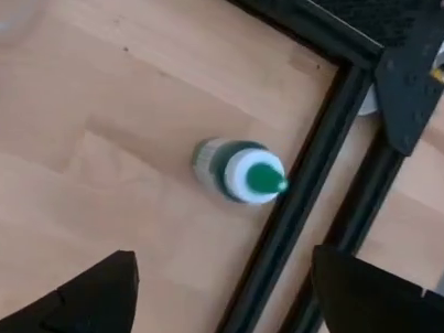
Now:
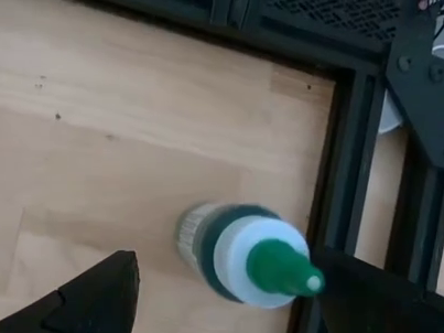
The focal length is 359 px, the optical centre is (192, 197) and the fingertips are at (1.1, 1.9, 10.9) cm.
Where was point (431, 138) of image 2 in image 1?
[394, 126]
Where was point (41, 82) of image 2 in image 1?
[118, 19]
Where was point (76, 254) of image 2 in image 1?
[120, 155]
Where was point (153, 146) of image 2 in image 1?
[192, 87]
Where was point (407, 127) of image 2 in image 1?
[380, 114]
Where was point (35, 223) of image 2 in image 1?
[96, 126]
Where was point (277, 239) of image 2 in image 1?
[268, 164]
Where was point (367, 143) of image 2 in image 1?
[347, 120]
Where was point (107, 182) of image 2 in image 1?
[152, 108]
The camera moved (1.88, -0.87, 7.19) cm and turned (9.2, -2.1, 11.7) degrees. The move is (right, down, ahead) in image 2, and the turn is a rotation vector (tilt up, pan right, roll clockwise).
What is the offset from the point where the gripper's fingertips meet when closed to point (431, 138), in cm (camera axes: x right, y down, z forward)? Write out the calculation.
Match in image 1: (394, 126)
Lens distortion: small
With the camera's turn undone = (394, 126) rotated by (-9.2, 2.1, -11.7) degrees = (393, 143)
Parallax in x = 393 - 431 = -38 px
Pixels from centre = 393 - 192 = 201 px
Depth = (focal length × move right - pixels from centre × move ahead) / parallax = (359 × 1.88 - 201 × 7.19) / (-38) = (674.92 - 1445.19) / (-38) = -770.27 / (-38) = 20.3 cm
Right of the camera = (x - centre x) × depth / focal length = (431 - 192) × 20.3 / 359 = 13.5 cm
Down from the camera = (y - centre y) × depth / focal length = (138 - 197) × 20.3 / 359 = -3.3 cm
From the fingertips = (right, down, depth) - fingertips = (13.5, -3.3, 20.3) - (1.1, 1.9, 10.9) = (12.4, -5.2, 9.4) cm
Would the fingertips close on that exact spot? no
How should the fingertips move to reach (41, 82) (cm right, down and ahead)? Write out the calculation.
Match in image 1: (118, 19)
Lens distortion: small
With the camera's turn undone = (118, 19) rotated by (-9.2, 2.1, -11.7) degrees = (109, 103)
Parallax in x = 109 - 41 = 68 px
Pixels from centre = 109 - 192 = -83 px
Depth = (focal length × move right - pixels from centre × move ahead) / parallax = (359 × 1.88 - (-83) × 7.19) / 68 = (674.92 - (-596.77)) / 68 = 1271.69 / 68 = 18.7 cm
Right of the camera = (x - centre x) × depth / focal length = (41 - 192) × 18.7 / 359 = -7.9 cm
Down from the camera = (y - centre y) × depth / focal length = (82 - 197) × 18.7 / 359 = -6.0 cm
From the fingertips = (right, down, depth) - fingertips = (-7.9, -6.0, 18.7) - (1.1, 1.9, 10.9) = (-9.0, -7.9, 7.8) cm
Would the fingertips close on that exact spot? no
